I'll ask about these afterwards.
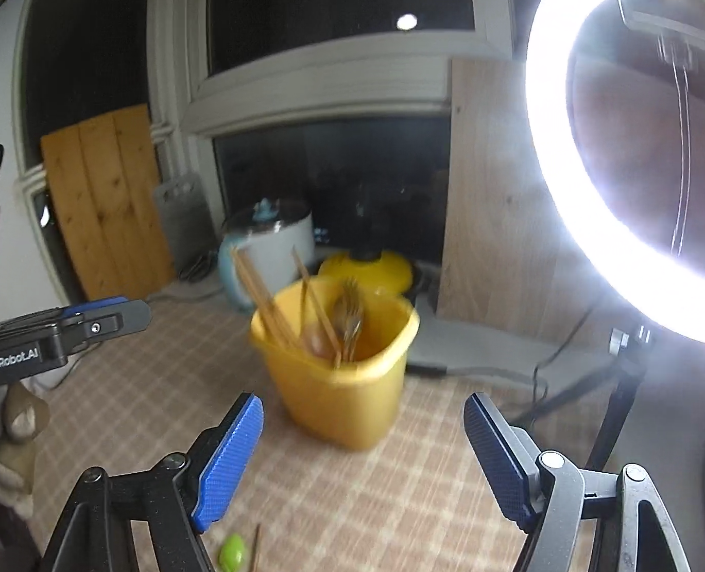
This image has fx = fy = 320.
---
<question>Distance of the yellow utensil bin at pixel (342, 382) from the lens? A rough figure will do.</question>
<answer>Depth: 23 centimeters.</answer>
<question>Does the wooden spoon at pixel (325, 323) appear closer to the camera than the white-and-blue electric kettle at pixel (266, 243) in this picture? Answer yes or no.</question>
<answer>yes</answer>
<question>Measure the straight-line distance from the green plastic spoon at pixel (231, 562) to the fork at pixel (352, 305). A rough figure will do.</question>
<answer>About 29 centimeters.</answer>
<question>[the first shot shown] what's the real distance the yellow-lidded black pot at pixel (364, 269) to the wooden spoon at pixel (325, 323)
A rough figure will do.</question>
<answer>roughly 14 centimeters</answer>
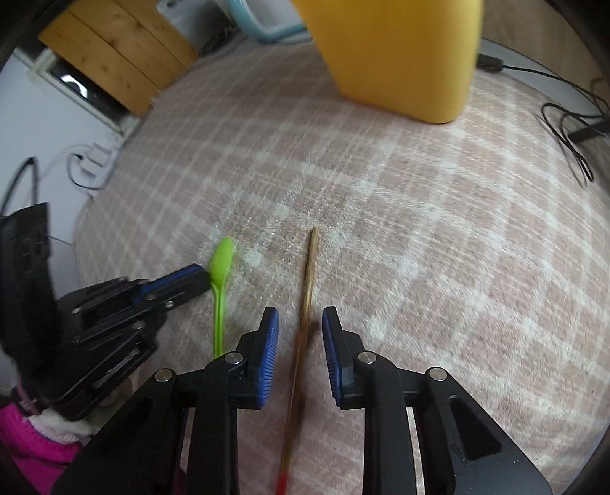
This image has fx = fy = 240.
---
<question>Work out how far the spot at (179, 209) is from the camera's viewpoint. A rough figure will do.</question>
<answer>The camera is 21 centimeters from the spot at (179, 209).</answer>
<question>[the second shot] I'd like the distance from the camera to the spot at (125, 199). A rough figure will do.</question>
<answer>Roughly 28 centimeters from the viewpoint.</answer>
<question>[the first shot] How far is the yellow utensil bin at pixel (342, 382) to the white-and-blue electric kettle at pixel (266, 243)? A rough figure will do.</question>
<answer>Approximately 34 centimeters.</answer>
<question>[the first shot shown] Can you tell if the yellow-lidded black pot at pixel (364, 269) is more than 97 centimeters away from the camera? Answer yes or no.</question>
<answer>no</answer>
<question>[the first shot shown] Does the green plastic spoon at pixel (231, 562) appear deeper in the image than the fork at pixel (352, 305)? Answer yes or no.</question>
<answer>no</answer>
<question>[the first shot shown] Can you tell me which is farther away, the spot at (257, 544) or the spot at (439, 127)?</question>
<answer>The spot at (439, 127) is further away.</answer>
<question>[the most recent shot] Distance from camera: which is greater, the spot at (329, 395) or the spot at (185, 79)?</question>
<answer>The spot at (185, 79).</answer>
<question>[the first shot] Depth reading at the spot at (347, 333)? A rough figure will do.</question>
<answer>Around 33 centimeters.</answer>
